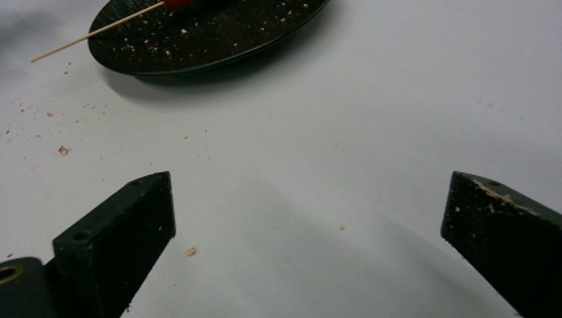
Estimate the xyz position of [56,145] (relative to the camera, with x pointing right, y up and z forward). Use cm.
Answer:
(-15.1, 0.9, 19.3)

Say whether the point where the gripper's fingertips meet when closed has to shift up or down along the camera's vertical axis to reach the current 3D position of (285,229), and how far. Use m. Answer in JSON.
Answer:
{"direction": "down", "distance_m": 0.026}

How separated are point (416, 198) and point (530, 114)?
0.077 m

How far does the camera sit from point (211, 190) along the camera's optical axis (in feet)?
0.491

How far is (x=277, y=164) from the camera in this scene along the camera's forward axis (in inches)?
5.98

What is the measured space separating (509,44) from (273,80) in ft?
0.483

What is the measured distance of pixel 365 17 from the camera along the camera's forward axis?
22.0 cm

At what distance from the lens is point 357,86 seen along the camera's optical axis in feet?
0.579

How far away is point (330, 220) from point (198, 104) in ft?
0.392

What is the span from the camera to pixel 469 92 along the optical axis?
0.159m

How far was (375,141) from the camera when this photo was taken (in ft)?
0.493

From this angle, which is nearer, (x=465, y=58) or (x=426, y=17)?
(x=465, y=58)

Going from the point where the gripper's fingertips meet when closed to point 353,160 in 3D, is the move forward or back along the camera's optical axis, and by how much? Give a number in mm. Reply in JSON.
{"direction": "forward", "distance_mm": 33}

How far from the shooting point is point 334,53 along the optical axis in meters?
0.200

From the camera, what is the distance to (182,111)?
0.191 metres

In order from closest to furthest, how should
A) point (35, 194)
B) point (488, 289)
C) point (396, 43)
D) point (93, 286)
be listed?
1. point (93, 286)
2. point (488, 289)
3. point (35, 194)
4. point (396, 43)

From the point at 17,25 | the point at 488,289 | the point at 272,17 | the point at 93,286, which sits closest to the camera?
the point at 93,286

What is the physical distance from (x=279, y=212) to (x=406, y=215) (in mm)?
56

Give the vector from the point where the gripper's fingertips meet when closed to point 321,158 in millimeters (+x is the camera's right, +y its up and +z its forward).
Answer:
(12, 7, 37)

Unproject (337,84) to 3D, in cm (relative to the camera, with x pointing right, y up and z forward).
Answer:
(3.6, 4.7, 18.1)

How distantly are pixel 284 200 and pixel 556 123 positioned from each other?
13.6 cm

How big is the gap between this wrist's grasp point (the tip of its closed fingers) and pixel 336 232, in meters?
0.032

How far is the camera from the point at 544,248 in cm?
6.0

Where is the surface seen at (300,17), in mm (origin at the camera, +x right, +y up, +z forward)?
(13, 96, 195)

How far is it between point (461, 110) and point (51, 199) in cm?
23.4

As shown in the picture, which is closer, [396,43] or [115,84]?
[396,43]

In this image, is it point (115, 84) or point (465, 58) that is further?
point (115, 84)
